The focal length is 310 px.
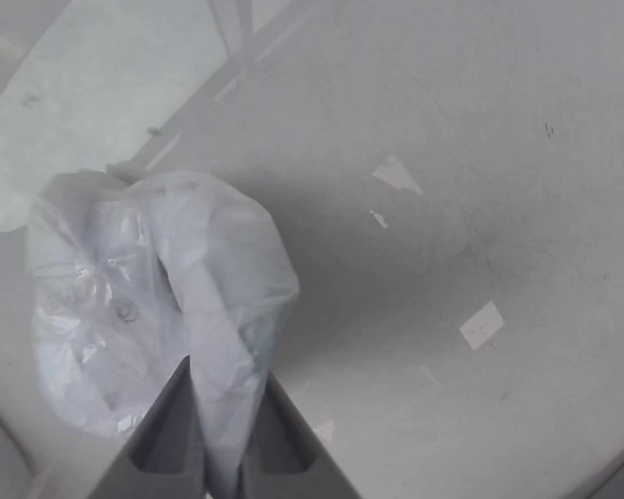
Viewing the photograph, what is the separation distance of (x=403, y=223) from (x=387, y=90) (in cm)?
5.4

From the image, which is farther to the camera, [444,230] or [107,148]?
[444,230]

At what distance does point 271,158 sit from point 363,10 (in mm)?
70

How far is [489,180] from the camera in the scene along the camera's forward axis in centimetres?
13.2

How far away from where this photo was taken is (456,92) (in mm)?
118

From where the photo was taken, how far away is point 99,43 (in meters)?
0.085

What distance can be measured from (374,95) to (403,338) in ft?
0.357

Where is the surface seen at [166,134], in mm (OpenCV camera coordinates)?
(-56, -44, 104)

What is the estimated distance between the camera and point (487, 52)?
0.375 feet

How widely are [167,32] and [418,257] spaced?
0.140 meters

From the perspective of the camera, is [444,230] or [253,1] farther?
[444,230]

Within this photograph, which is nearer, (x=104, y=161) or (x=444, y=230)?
(x=104, y=161)

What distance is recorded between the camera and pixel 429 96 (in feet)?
0.382

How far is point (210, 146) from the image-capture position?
10.9cm

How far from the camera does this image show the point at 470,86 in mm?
118

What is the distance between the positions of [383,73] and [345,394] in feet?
0.486

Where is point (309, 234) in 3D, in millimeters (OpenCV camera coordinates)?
(-1, -6, 127)

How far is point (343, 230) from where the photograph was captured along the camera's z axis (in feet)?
0.422

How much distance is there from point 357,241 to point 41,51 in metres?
0.161

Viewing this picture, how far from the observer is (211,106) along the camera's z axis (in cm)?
10.4

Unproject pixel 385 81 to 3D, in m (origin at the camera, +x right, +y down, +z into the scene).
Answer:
(0.032, -0.064, 0.112)
